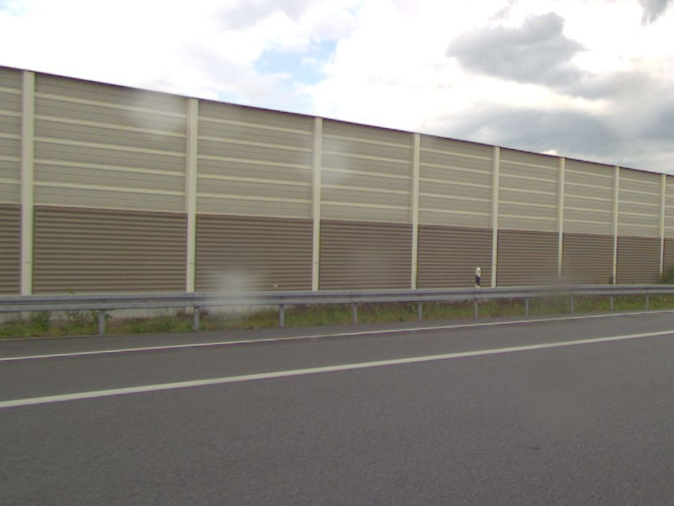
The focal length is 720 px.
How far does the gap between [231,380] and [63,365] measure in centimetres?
262

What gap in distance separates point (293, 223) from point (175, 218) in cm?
360

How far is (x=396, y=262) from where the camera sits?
23926 mm

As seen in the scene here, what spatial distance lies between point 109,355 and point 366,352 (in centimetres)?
390

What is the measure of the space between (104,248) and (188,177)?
2.89m

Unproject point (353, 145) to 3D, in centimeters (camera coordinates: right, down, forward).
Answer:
(55, -325, 2308)

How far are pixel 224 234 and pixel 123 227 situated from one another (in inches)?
108

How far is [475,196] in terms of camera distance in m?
26.3

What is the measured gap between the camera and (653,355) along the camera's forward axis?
11022mm

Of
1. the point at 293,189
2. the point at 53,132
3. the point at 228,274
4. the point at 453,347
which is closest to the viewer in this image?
the point at 453,347

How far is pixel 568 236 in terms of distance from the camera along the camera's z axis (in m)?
29.2

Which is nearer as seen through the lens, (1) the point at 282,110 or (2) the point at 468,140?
(1) the point at 282,110

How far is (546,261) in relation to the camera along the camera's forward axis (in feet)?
93.2

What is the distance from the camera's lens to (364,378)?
907cm

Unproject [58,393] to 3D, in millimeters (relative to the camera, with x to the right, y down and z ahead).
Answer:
(-3001, 1471, 8173)

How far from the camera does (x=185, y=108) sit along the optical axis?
19.9 m

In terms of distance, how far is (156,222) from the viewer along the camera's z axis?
19.3 meters

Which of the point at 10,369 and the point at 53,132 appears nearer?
the point at 10,369

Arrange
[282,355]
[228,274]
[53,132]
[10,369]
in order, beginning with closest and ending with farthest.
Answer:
[10,369], [282,355], [53,132], [228,274]

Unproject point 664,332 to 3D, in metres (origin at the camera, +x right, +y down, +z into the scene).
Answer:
(6.83, 1.59, 14.51)

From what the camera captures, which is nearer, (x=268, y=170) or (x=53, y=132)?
(x=53, y=132)

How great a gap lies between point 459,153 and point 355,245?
570cm

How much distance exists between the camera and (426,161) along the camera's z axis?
24.8 meters
